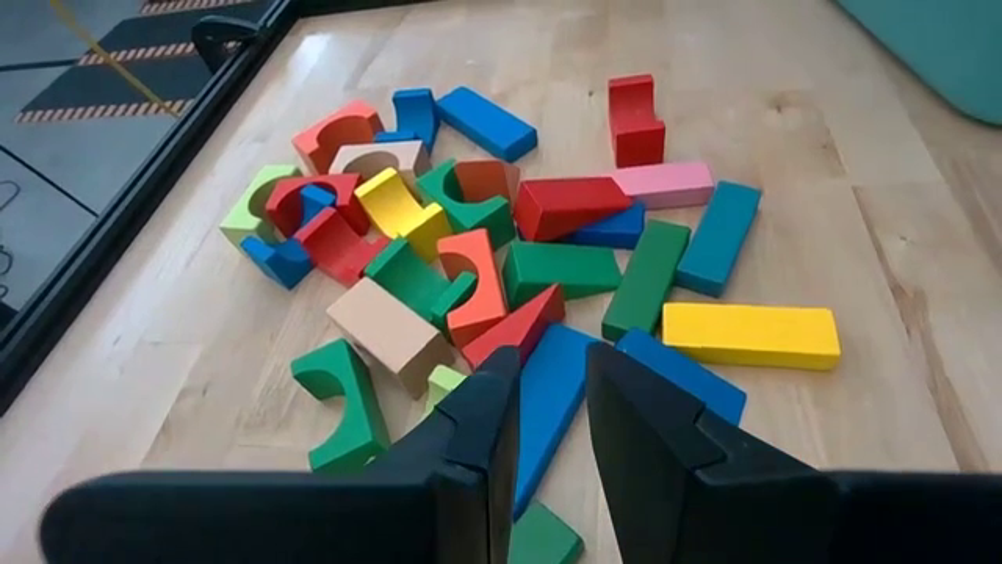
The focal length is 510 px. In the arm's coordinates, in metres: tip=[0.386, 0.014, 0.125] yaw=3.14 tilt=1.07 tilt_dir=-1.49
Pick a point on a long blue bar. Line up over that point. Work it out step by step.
Long blue bar: pixel (548, 398)
Going straight down, the gripper lands at: (579, 530)
Error right in the image ≈ -0.009 m
Error up in the image ≈ 0.056 m
Image right, in the arm's axes = (cos(yaw), sin(yaw)) = (cos(3.14), sin(3.14)) = (-1.000, 0.002)
Image up, in the arm's axes = (-sin(yaw), cos(yaw)) = (-0.002, -1.000)
Move = error right × image right + error up × image up = -0.009 × (-1.000, 0.002) + 0.056 × (-0.002, -1.000) = (0.009, -0.056) m
New position = tip + move = (0.386, 0.014) + (0.009, -0.056) = (0.395, -0.042) m
Length of the move = √(0.009² + (-0.056)²) = 0.057 m
Lined up to begin with (within 0.02 m)? 0.057 ≥ 0.02, so no
